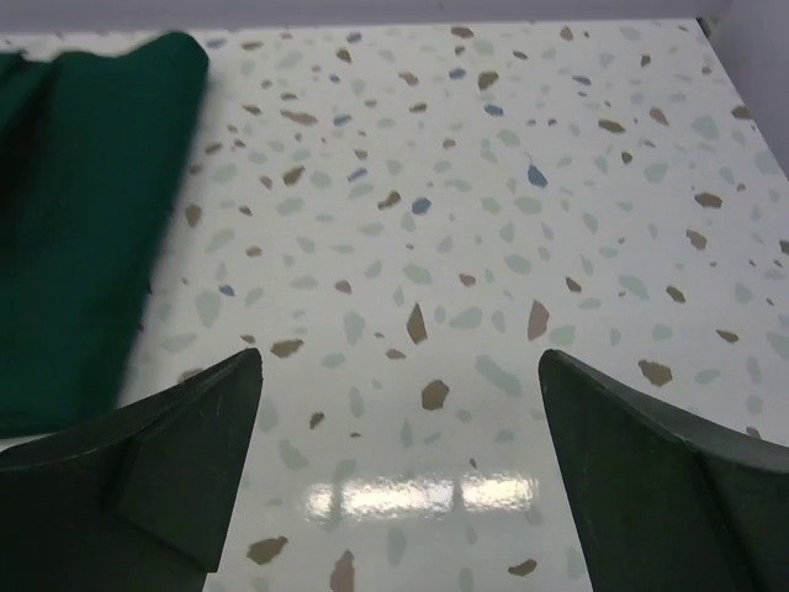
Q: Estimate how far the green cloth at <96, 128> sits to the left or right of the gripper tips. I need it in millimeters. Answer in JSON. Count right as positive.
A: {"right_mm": -213}
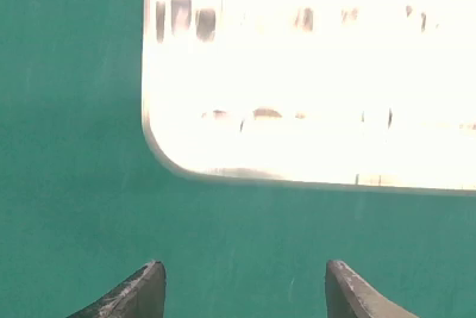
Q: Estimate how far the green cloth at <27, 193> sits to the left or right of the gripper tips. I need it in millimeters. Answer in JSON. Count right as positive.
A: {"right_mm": -126}
